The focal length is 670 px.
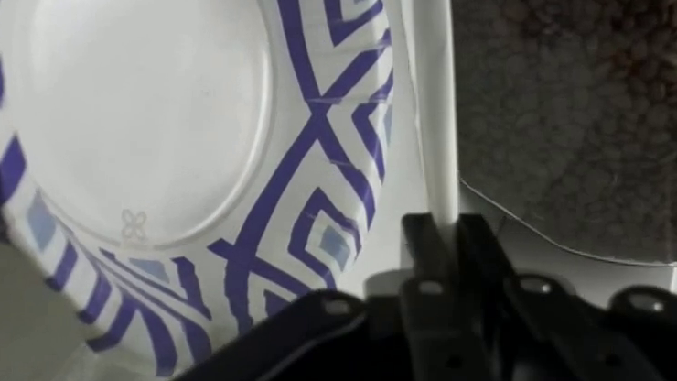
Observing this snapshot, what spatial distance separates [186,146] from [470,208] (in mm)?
219

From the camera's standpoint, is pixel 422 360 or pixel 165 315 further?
pixel 165 315

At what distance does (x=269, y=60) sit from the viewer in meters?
0.216

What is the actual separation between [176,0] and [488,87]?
18.0cm

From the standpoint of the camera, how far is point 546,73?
0.995 ft

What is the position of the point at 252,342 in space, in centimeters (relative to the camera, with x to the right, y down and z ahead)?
(-1.4, 2.5, 11.0)

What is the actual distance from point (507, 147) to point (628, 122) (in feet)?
0.191

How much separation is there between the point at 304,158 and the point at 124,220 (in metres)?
0.067

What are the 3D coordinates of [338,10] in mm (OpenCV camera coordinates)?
(0, -60, 224)

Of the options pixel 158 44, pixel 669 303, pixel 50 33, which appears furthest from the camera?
pixel 158 44

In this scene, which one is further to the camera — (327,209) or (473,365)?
(327,209)

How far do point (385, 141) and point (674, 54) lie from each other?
0.445 ft

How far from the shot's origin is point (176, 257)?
0.185 m

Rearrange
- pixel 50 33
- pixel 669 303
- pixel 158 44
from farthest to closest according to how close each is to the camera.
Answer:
1. pixel 158 44
2. pixel 50 33
3. pixel 669 303

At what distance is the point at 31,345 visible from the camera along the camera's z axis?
5.92 inches

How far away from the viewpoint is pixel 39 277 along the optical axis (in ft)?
0.498

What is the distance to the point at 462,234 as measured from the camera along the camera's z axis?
0.523 ft

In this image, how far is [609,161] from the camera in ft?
1.021

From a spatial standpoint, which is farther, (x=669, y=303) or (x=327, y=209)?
(x=327, y=209)

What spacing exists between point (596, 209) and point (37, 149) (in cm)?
26.5

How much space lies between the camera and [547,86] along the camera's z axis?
1.005ft

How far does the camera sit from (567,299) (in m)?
0.126

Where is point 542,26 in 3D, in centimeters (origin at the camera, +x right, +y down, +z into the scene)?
(8.9, -7.2, 29.5)
